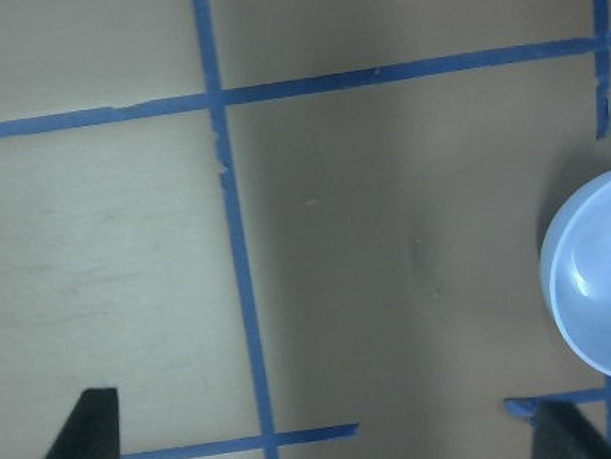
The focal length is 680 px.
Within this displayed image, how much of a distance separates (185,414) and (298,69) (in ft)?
0.81

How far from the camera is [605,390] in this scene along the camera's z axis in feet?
1.64

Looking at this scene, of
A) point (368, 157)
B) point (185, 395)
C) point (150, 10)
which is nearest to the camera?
point (150, 10)

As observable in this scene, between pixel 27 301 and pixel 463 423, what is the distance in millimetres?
312

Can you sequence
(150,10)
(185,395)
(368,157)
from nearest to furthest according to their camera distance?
(150,10), (368,157), (185,395)

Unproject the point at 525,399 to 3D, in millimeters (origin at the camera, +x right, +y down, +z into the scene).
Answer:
(152, 118, 494)

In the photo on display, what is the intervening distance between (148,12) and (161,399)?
25.8 cm

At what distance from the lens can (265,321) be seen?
46.0cm

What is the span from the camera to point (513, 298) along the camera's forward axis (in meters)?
0.47

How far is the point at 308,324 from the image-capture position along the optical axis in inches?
18.26

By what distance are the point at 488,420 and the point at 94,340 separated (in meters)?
0.28

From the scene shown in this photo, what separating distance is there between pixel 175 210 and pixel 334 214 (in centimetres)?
10.3

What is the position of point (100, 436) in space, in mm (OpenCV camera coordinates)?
(-40, 40, 132)

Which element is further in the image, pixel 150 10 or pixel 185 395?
pixel 185 395

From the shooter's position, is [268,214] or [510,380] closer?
[268,214]

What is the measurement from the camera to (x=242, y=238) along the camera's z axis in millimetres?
443

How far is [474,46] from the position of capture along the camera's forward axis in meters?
0.42

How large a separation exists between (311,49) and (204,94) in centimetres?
7.2

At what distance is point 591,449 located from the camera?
0.13m

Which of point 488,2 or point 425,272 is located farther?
point 425,272

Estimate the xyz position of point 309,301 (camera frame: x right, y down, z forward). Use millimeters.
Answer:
(3, 48, 459)

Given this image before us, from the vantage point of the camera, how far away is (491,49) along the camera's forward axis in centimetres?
42.5

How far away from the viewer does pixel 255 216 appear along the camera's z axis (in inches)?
17.31
